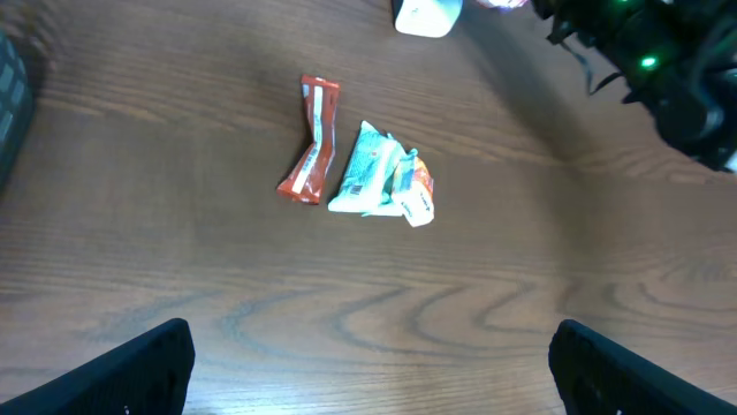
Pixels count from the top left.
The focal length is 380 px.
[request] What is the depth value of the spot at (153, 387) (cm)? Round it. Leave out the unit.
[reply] 8
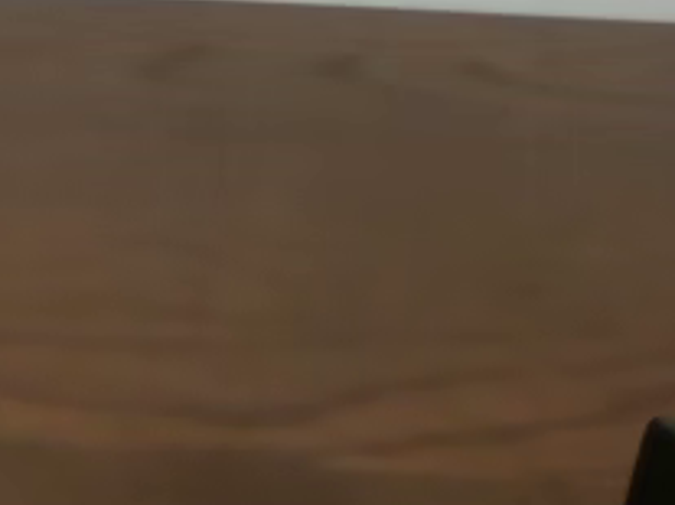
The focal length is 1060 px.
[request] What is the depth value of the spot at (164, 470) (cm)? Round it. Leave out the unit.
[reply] 31
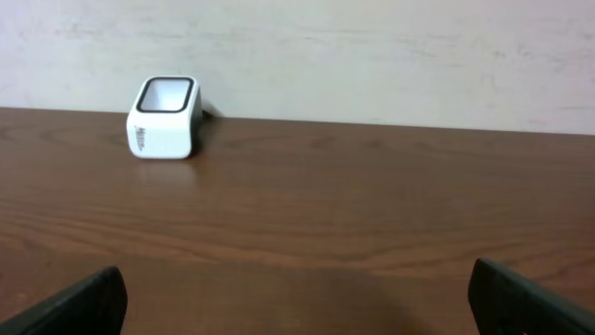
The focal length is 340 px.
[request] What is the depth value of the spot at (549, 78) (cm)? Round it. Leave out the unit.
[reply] 55
